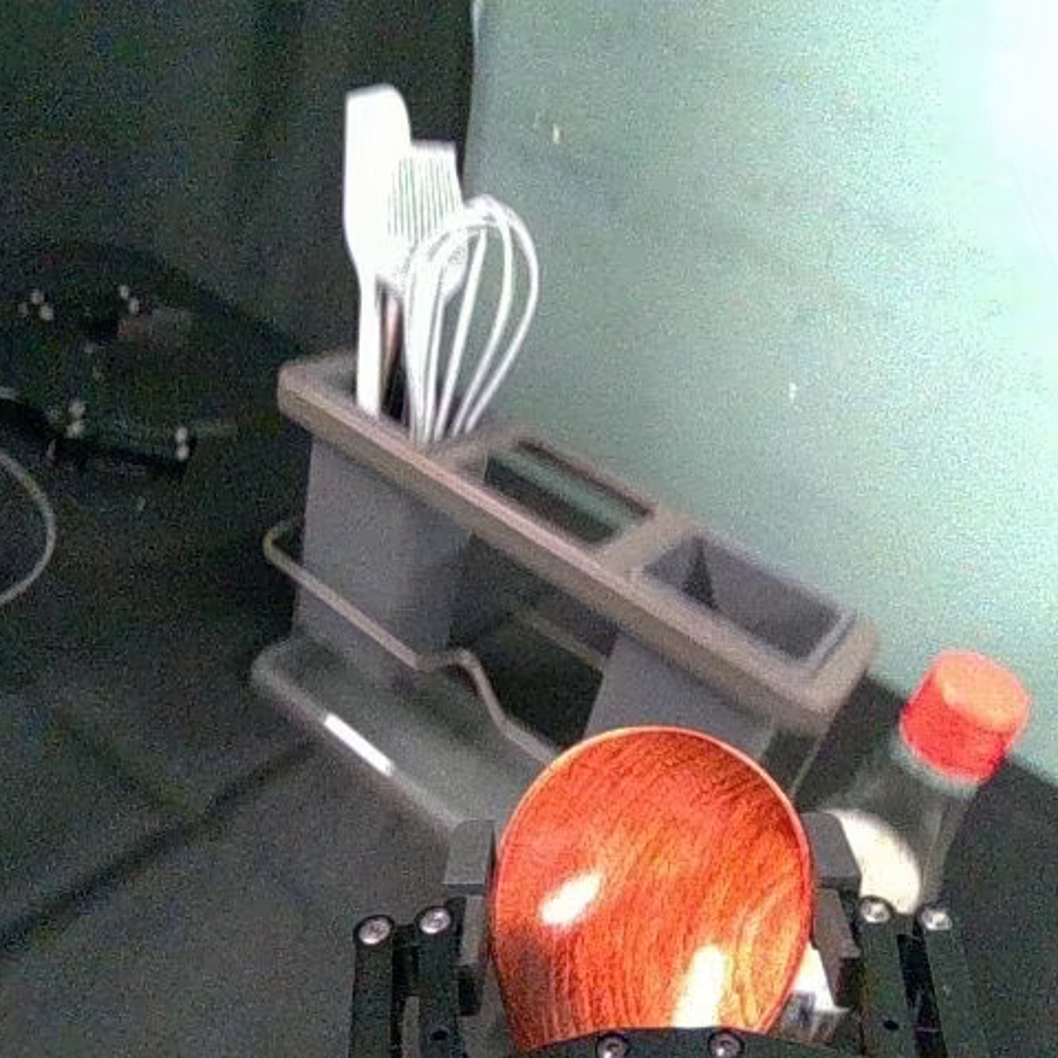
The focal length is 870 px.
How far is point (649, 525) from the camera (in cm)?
30.3
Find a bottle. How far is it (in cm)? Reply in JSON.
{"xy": [904, 803], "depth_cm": 26.7}
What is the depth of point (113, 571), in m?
0.446
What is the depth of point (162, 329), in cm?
43.0
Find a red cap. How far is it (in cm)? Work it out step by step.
Position in the image: (968, 710)
Edge pixels: (936, 765), (995, 664)
Size in the image = sqrt((995 - 936)^2 + (765 - 664)^2) = 117 px
Real size ≈ 3.6 cm
Depth = focal length * real size / size in the image = 870 * 3.6 / 117 = 26.8 cm
